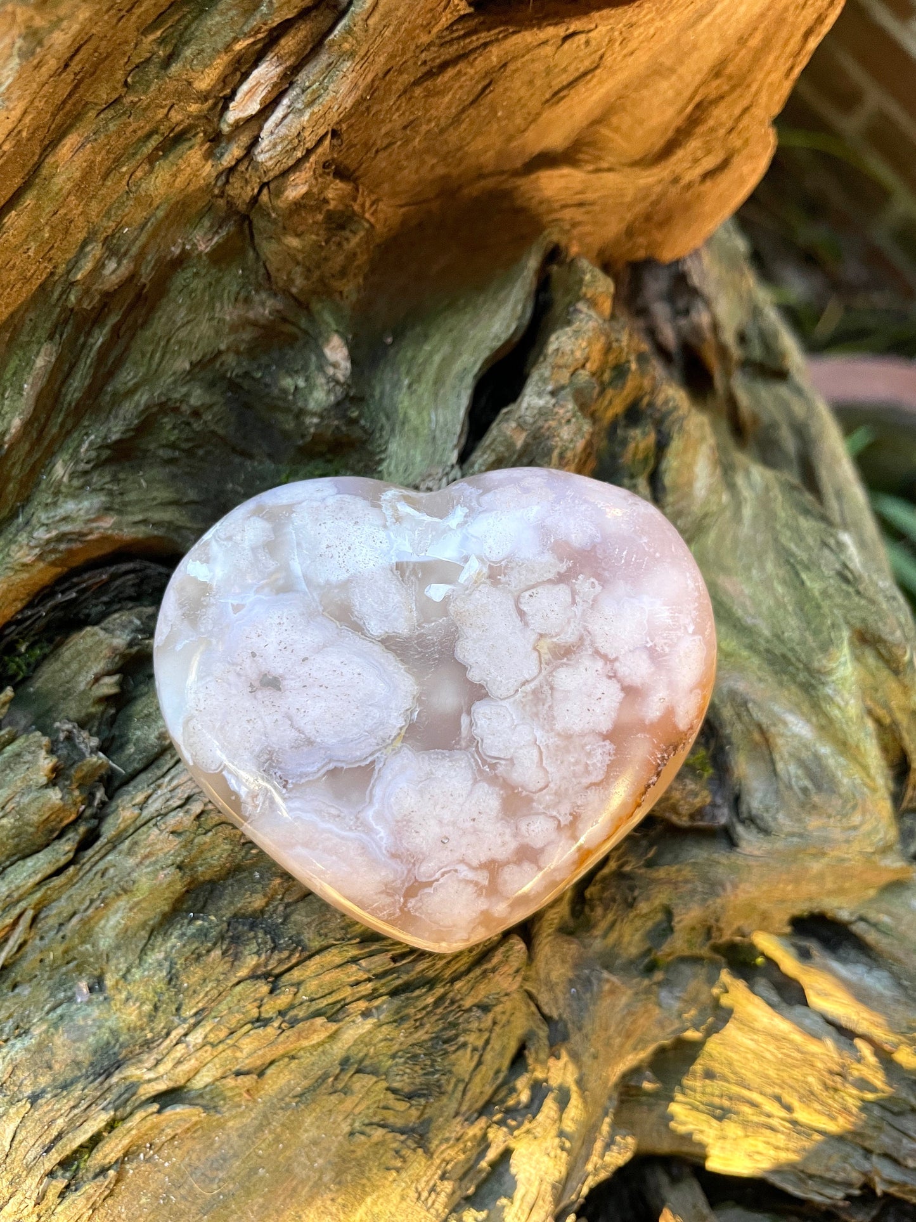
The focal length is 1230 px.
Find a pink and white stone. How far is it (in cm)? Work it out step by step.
Pixel: (438, 685)
Edges: (160, 699), (712, 669)
Apparent span = √((712 − 160)² + (699 − 669)²) = 553 px
Actual span ≈ 7.0 cm
Depth = focal length × actual span / apparent span = 1230 × 7.0 / 553 = 15.6 cm
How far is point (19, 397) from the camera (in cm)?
15.7
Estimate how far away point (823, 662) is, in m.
0.19
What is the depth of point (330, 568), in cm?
15.8
